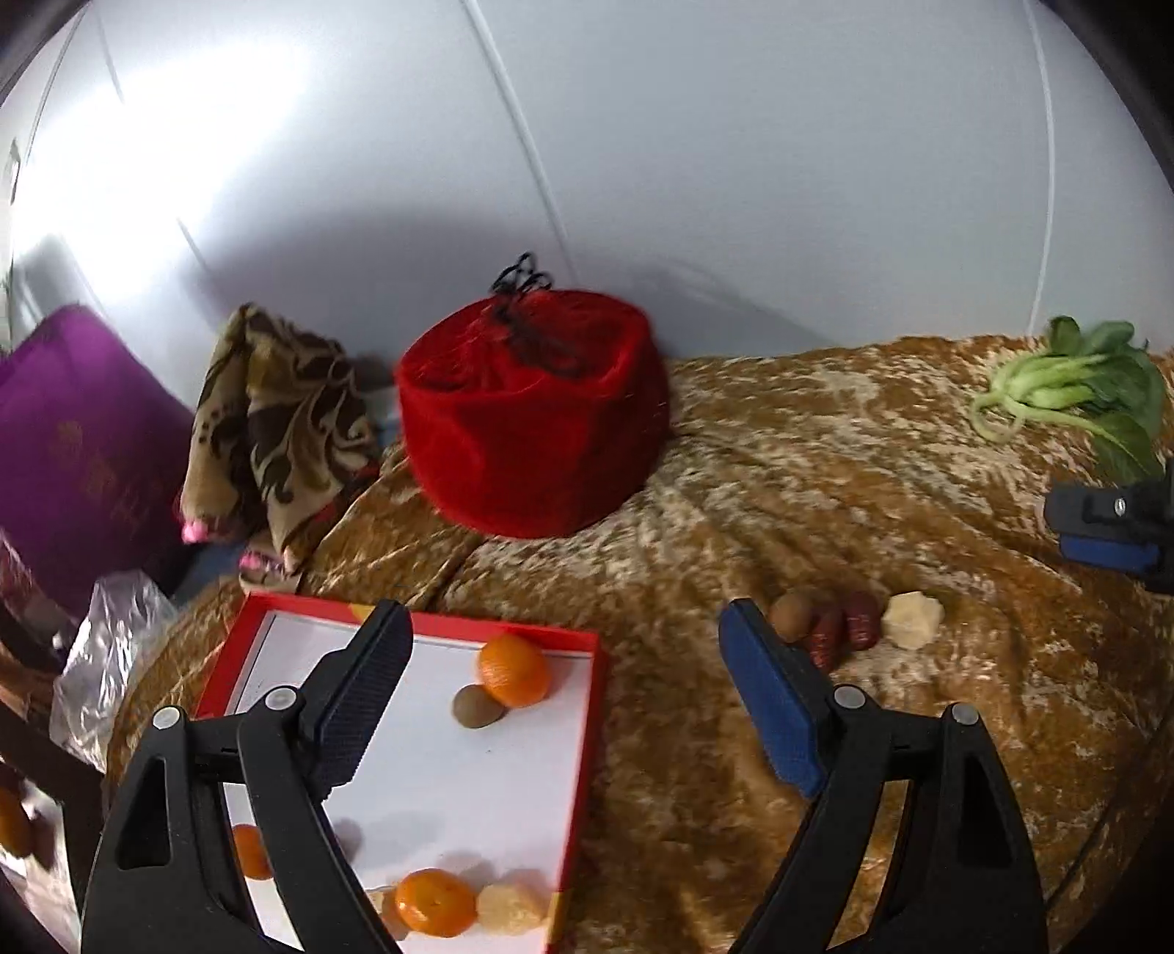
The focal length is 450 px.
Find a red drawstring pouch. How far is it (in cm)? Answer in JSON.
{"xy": [536, 398], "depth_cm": 21.4}
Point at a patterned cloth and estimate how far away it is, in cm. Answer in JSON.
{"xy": [283, 442], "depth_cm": 29.3}
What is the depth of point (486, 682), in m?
0.181
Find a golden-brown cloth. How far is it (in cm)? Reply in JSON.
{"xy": [841, 468], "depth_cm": 20.7}
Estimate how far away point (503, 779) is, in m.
0.170
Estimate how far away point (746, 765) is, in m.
0.147
